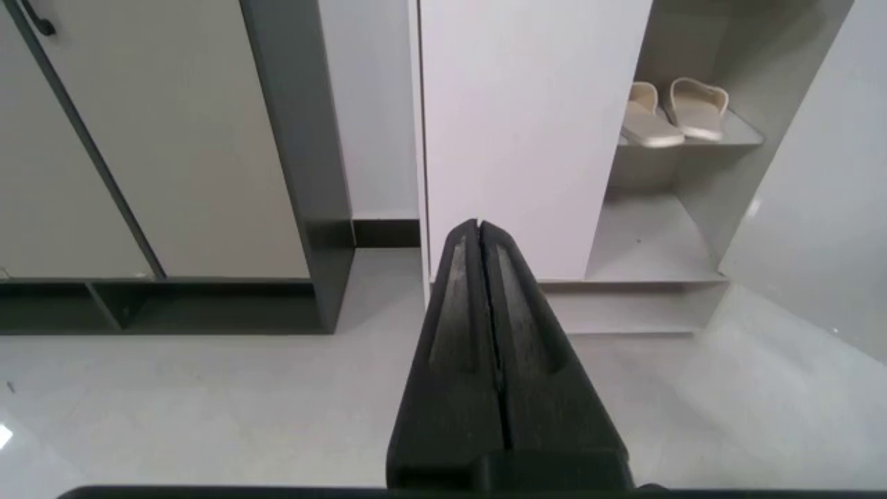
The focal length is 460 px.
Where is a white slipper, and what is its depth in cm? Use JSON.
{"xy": [697, 101], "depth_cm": 65.9}
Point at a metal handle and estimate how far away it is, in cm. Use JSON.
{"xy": [45, 27], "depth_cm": 47.0}
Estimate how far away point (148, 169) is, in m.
0.576
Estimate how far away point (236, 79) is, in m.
0.496
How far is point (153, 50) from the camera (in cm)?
48.2
